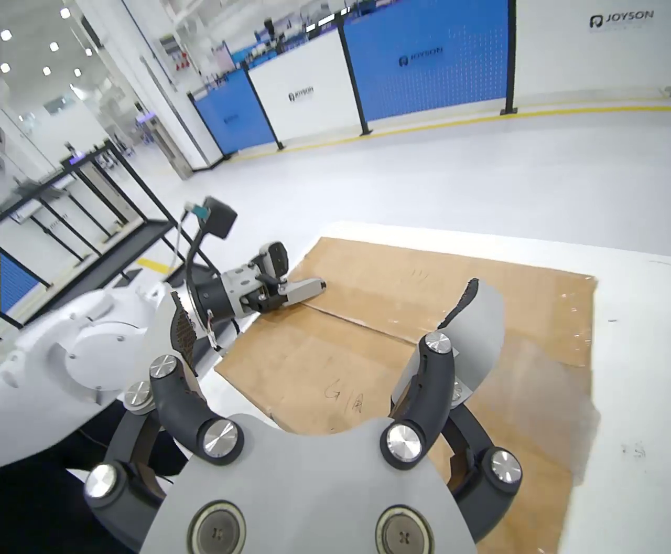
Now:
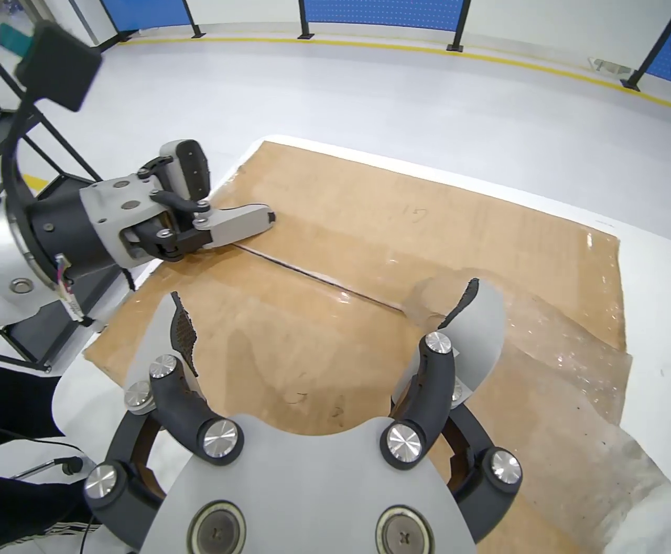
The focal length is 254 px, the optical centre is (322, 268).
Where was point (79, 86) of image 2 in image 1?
[227, 227]
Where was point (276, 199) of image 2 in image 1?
[327, 274]
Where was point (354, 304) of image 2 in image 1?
[375, 338]
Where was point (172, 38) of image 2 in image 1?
[262, 153]
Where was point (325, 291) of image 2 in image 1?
[356, 330]
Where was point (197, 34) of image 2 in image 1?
[280, 148]
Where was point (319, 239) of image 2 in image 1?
[353, 297]
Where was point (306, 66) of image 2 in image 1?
[367, 157]
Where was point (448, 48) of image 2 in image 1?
[502, 113]
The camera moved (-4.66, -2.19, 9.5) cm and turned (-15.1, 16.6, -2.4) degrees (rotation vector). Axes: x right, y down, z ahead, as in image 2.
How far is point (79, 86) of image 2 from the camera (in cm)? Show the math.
Match in image 1: (227, 227)
Lens distortion: too large to triangulate
Depth: about 13.2 cm
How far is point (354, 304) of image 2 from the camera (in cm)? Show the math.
Match in image 1: (375, 338)
Lens distortion: small
With the camera's turn undone = (375, 338) rotated by (15.1, -16.6, 2.4) degrees = (298, 269)
Parallax in x = 298 - 354 = -56 px
Pixels from centre = 298 - 322 = -24 px
Depth = (focal length * move right - pixels from centre * move ahead) / parallax = (254 * (-4.66) - (-24) * 9.5) / (-56) = (-1183.64 - (-228)) / (-56) = -955.64 / (-56) = 17.1 cm
